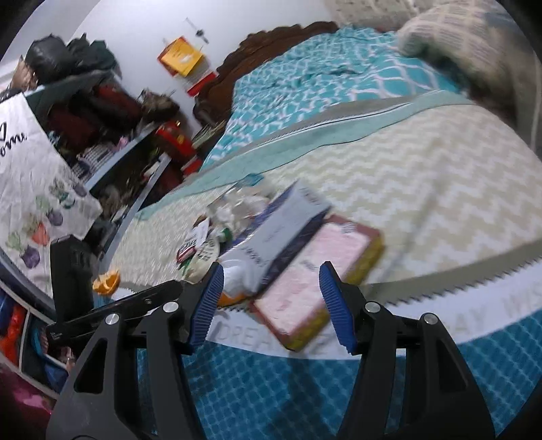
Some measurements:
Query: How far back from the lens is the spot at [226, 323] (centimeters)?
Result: Around 20 centimeters.
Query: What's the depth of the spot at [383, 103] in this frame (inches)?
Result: Its depth is about 14 inches.
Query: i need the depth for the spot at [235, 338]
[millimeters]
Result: About 181 millimeters.
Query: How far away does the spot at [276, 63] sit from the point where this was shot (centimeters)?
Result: That's 152 centimeters.
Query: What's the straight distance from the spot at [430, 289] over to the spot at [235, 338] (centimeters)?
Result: Best guess: 18 centimeters.
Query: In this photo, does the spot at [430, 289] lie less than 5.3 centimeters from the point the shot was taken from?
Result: no
